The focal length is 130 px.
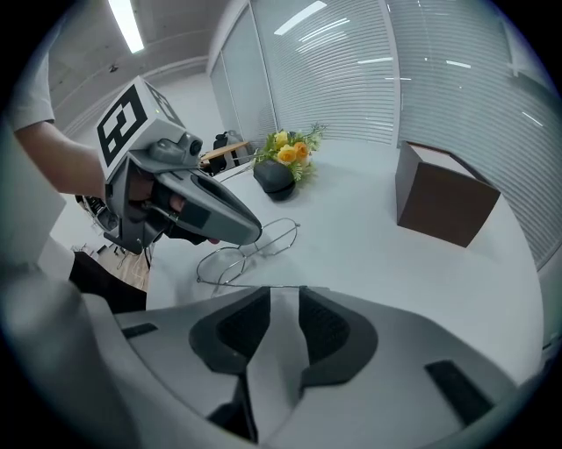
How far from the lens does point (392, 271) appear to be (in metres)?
0.119

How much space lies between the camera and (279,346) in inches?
3.59

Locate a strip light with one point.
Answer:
(130, 24)

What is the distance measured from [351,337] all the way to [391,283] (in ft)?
0.353

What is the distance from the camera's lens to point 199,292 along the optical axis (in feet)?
0.459

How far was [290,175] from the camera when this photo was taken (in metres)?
0.243

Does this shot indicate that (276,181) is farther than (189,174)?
Yes

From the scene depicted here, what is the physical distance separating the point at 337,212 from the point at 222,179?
1.388 feet

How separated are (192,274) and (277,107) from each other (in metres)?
1.489

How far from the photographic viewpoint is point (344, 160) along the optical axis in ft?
1.339

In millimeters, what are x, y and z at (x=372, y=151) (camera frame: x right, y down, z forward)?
(379, -309, 466)

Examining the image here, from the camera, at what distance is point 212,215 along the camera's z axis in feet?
0.329

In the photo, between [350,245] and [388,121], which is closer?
[350,245]

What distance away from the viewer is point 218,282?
149 millimetres

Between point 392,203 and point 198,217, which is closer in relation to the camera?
point 198,217

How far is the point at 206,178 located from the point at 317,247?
0.159 metres

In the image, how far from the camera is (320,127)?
0.287 metres

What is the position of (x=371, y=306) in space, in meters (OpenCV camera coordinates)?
(0.051, 0.049, 0.062)

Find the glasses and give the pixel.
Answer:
[251,253]
